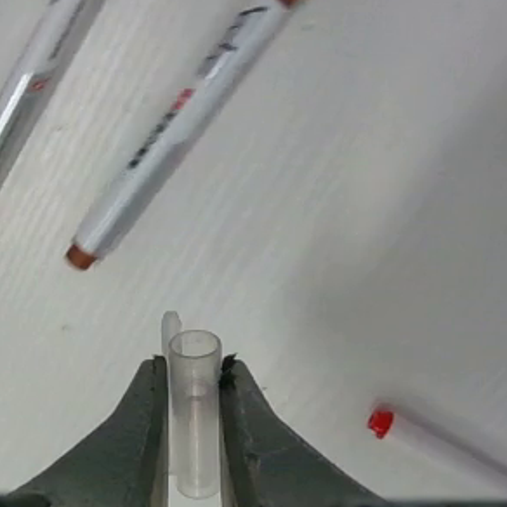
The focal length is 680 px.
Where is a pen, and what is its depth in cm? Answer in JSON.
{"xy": [9, 134], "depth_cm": 20.6}
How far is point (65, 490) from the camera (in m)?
0.08
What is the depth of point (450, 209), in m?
0.20
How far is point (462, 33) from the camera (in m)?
0.19
